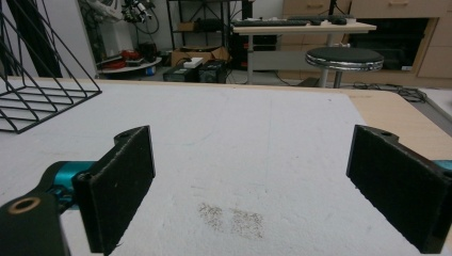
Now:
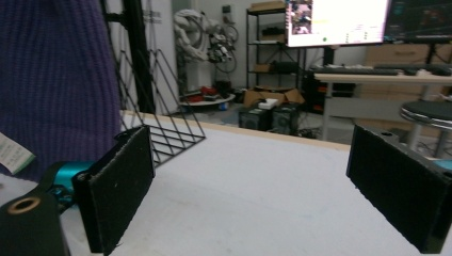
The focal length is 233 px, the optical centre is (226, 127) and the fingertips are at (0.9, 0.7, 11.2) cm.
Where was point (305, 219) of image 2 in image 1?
[187, 146]
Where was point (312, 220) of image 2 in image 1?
[193, 146]
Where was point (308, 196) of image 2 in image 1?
[195, 128]
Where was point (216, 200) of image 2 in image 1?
[99, 144]
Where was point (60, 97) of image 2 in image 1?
out of view
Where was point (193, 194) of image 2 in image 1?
[73, 144]
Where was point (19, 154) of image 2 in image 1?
out of view
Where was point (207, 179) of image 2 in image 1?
[93, 128]
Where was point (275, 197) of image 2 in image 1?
[162, 133]
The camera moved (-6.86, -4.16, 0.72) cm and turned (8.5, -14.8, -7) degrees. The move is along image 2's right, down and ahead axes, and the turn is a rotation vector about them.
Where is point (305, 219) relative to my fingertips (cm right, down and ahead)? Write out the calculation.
Match in image 1: (187, 146)
Lens distortion: small
With the camera's turn undone = (187, 146) rotated by (-8.5, 14.8, 7) degrees = (243, 180)
Shift in x = 243 - 305 = -62 px
Pixels from centre = 243 - 226 = 17 px
Depth = (focal length * move right - pixels from centre * move ahead) / shift = (233 * (-6.86) - 17 * 0.72) / (-62) = (-1598.38 - 12.24) / (-62) = -1610.62 / (-62) = 26.0 cm
Right of the camera = (x - centre x) * depth / focal length = (305 - 226) * 26.0 / 233 = 8.8 cm
Down from the camera = (y - centre y) * depth / focal length = (219 - 127) * 26.0 / 233 = 10.3 cm
From the fingertips = (right, down, depth) - fingertips = (8.8, 10.3, 26.0) - (0.9, 0.7, 11.2) = (7.9, 9.6, 14.8) cm
Is that point where the fingertips would close? no
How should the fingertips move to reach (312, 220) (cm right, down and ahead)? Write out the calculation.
Match in image 1: (193, 146)
Lens distortion: small
With the camera's turn undone = (193, 146) rotated by (-8.5, 14.8, 7) degrees = (249, 181)
Shift in x = 249 - 312 = -63 px
Pixels from centre = 249 - 226 = 23 px
Depth = (focal length * move right - pixels from centre * move ahead) / shift = (233 * (-6.86) - 23 * 0.72) / (-63) = (-1598.38 - 16.56) / (-63) = -1614.94 / (-63) = 25.6 cm
Right of the camera ≈ 9.7 cm
Down from the camera ≈ 10.3 cm
From the fingertips = (right, down, depth) - fingertips = (9.7, 10.3, 25.6) - (0.9, 0.7, 11.2) = (8.8, 9.6, 14.4) cm
Is that point where the fingertips would close? no
